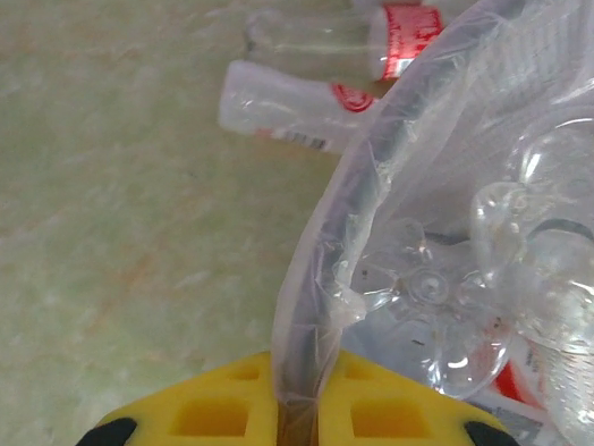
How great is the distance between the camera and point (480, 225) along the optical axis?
0.185 metres

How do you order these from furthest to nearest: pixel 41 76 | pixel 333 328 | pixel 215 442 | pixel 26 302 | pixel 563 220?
pixel 41 76, pixel 26 302, pixel 563 220, pixel 333 328, pixel 215 442

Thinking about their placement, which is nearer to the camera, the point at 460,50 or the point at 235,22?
the point at 460,50

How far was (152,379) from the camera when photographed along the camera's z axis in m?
0.337

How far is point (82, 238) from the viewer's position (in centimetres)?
35.5

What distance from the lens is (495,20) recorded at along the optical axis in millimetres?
103

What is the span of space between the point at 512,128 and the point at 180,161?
280mm

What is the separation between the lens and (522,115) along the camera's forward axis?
0.511 feet

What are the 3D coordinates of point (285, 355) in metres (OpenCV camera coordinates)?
(-0.002, 0.023, 0.080)

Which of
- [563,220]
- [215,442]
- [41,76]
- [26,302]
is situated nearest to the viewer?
[215,442]

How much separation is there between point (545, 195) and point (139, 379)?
0.977 ft

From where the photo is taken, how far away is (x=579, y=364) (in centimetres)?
18.4

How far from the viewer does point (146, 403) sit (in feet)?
0.229

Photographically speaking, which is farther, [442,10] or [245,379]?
[442,10]

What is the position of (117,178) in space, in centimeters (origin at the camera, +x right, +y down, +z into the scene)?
(-15.0, -3.7, 36.9)

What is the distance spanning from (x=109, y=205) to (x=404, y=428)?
13.40 inches

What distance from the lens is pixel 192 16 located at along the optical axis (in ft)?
1.341

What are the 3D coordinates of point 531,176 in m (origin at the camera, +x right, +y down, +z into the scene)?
(0.093, -0.018, 0.176)

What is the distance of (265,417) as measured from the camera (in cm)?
6.6

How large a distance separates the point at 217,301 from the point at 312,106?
0.555 ft

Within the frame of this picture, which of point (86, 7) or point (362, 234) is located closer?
point (362, 234)

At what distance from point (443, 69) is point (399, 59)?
0.938 feet

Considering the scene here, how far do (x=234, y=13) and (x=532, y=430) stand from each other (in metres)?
0.396
